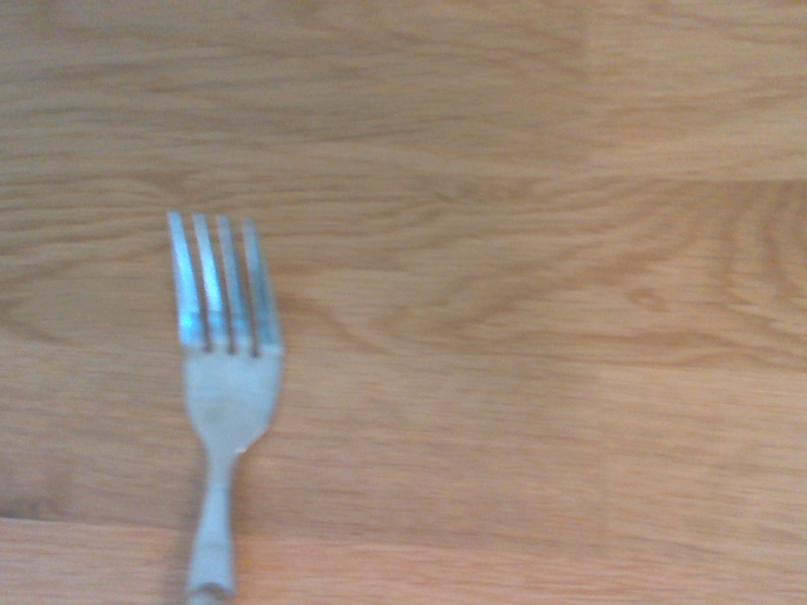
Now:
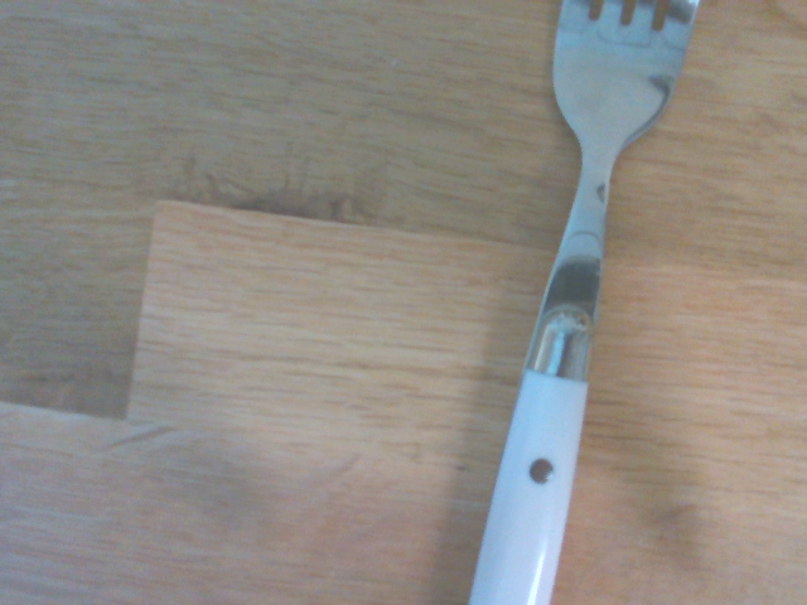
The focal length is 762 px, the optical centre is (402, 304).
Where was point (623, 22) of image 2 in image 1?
[230, 352]
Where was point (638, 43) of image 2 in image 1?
[244, 368]
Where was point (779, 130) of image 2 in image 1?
[358, 422]
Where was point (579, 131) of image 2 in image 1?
[202, 437]
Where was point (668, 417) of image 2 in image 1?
out of view
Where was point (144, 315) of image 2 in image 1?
out of view
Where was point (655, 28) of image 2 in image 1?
[255, 356]
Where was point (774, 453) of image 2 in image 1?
out of view
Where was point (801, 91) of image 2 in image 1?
[372, 391]
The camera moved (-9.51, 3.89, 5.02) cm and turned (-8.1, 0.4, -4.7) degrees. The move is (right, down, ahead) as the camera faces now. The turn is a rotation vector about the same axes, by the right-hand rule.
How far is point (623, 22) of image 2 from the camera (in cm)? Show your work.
Same point in image 1: (230, 352)
Lens distortion: small
With the camera's turn undone = (230, 352) rotated by (8.1, -0.4, 4.7) degrees = (225, 230)
Parallax in x = 225 - 623 = -398 px
Pixels from centre = 225 - 402 = -177 px
Depth = (focal length × move right - pixels from centre × move ahead) / parallax = (762 × (-9.51) - (-177) × 5.02) / (-398) = (-7246.62 - (-888.54)) / (-398) = -6358.08 / (-398) = 16.0 cm
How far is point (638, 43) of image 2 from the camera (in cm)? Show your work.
Same point in image 1: (244, 368)
Lens distortion: small
With the camera's turn undone = (244, 368) rotated by (8.1, -0.4, 4.7) degrees = (238, 247)
Parallax in x = 238 - 638 = -400 px
Pixels from centre = 238 - 402 = -164 px
Depth = (focal length × move right - pixels from centre × move ahead) / parallax = (762 × (-9.51) - (-164) × 5.02) / (-400) = (-7246.62 - (-823.28)) / (-400) = -6423.34 / (-400) = 16.1 cm
